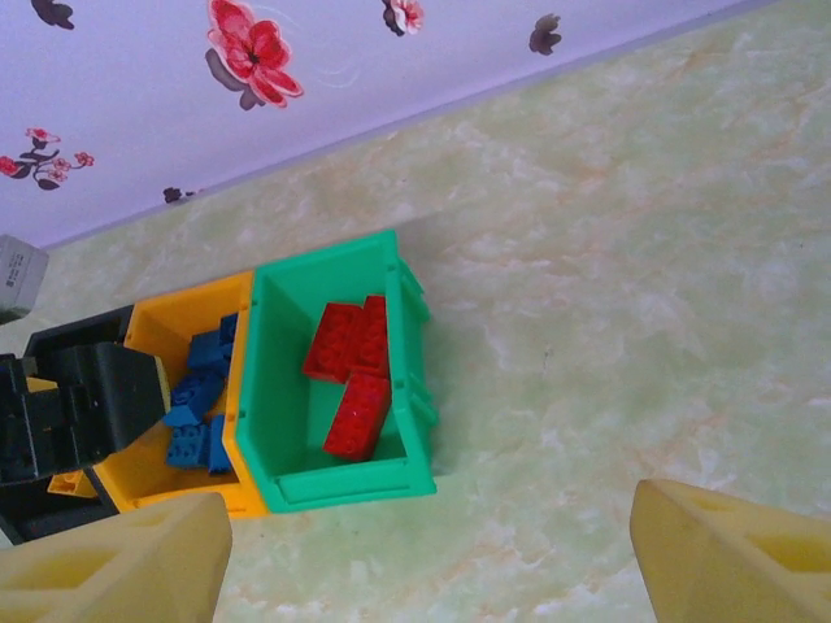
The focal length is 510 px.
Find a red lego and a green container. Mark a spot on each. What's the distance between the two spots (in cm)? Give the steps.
Red lego: at (365, 405), depth ~ 37.5 cm
Green container: at (287, 409), depth ~ 38.3 cm
Difference across the image ~ 6.0 cm
Depth difference = 38.3 - 37.5 = 0.8 cm
Distance = sqrt(difference across the image**2 + depth difference**2) = sqrt(6.0**2 + 0.8**2) = 6.1 cm
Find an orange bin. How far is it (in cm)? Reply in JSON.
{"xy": [136, 476], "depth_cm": 38.4}
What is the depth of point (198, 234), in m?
0.580
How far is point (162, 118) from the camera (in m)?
0.558
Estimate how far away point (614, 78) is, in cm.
47.7
